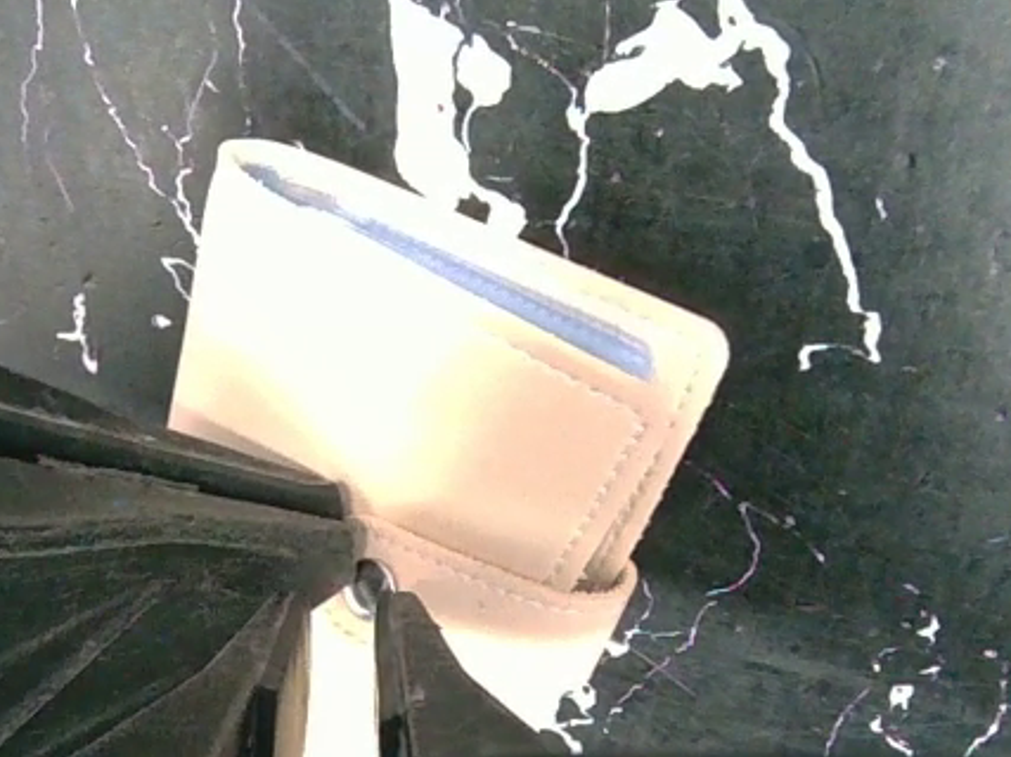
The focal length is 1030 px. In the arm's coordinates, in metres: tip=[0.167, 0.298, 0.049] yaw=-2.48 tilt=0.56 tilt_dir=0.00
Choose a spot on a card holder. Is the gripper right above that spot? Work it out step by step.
Card holder: pixel (413, 358)
Spot straight below the gripper: (432, 502)
Offset right in the picture ~ 0.002 m
Offset up in the picture ~ 0.034 m
Picture right, in the arm's axes = (cos(yaw), sin(yaw)) = (cos(-2.48), sin(-2.48)) = (-0.789, -0.614)
Picture up, in the arm's axes = (-sin(yaw), cos(yaw)) = (0.614, -0.789)
Move = offset right * picture right + offset up * picture up = 0.002 * (-0.789, -0.614) + 0.034 * (0.614, -0.789) = (0.019, -0.028) m
New position = tip + move = (0.167, 0.298) + (0.019, -0.028) = (0.186, 0.270) m
Distance to move = sqrt(0.019**2 + (-0.028)**2) = 0.034 m
Lined up (within 0.02 m)? 0.034 >= 0.02, so no
